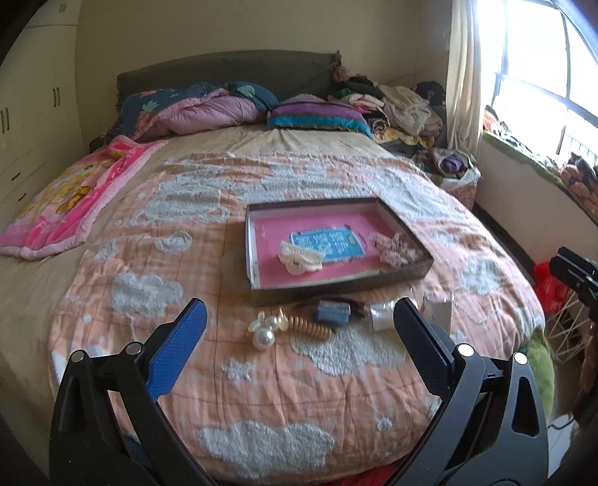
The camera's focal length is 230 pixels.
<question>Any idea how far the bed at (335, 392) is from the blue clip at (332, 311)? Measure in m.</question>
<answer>0.105 m</answer>
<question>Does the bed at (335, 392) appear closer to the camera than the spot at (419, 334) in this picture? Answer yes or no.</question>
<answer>no</answer>
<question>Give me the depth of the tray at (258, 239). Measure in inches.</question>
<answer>Roughly 16.8 in from the viewpoint.</answer>
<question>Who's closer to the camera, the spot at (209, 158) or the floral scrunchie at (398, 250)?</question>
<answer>The floral scrunchie at (398, 250).</answer>
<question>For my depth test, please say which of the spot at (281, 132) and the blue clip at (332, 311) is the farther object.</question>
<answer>The spot at (281, 132) sits farther back.</answer>
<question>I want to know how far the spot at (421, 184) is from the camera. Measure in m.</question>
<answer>That's 0.706 m.</answer>
